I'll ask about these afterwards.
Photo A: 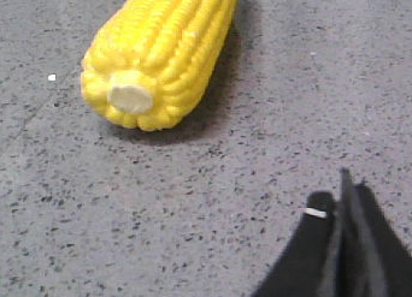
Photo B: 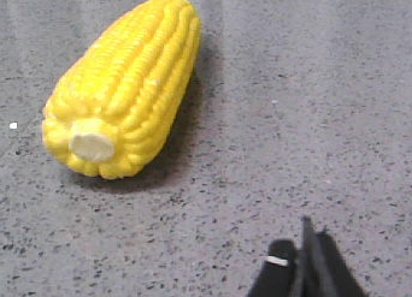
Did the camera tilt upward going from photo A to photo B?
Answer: yes
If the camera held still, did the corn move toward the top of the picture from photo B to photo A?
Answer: yes
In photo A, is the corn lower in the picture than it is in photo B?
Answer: no
